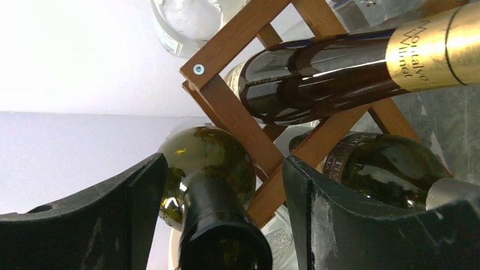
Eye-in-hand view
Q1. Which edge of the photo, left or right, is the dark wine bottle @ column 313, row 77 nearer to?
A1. right

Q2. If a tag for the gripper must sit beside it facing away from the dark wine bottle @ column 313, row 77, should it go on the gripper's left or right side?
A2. left

